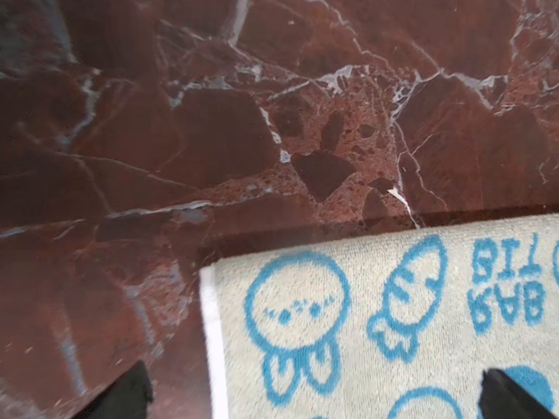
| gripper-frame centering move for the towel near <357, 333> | Right 0.9 inches / down 1.8 inches. |
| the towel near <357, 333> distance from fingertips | 3.2 inches. |
